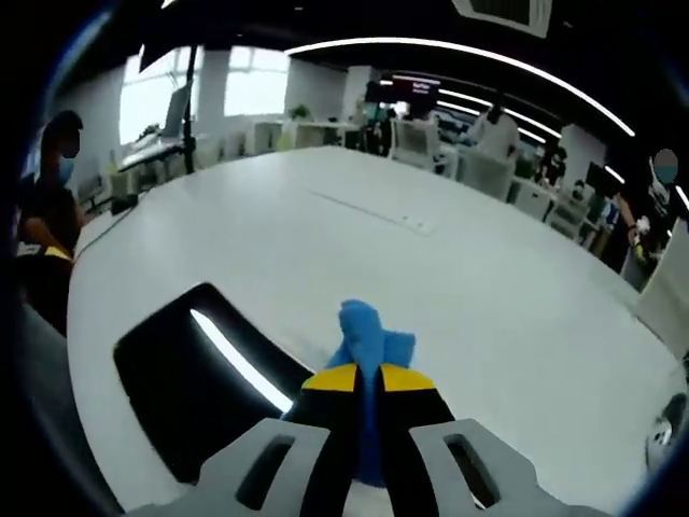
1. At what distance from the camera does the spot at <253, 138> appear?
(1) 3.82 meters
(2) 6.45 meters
1
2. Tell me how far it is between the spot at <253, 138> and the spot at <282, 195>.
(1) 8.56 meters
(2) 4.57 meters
2
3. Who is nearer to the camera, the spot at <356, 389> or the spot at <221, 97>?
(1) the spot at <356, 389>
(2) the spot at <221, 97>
1
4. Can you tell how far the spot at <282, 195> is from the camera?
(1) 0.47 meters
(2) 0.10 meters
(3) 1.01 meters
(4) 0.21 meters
1
